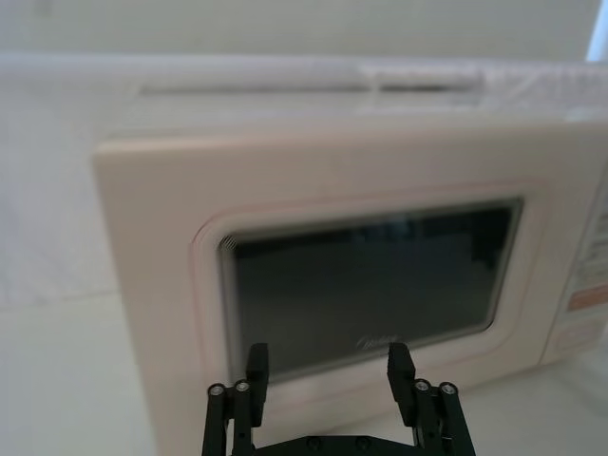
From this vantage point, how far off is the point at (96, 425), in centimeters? Around 32.9 cm
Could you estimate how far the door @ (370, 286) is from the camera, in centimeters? Around 26.5 cm
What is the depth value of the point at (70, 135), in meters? Around 0.418 m
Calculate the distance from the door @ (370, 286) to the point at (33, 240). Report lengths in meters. Around 0.418 m
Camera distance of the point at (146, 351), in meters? Around 0.216 m
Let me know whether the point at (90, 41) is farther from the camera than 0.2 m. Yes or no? Yes
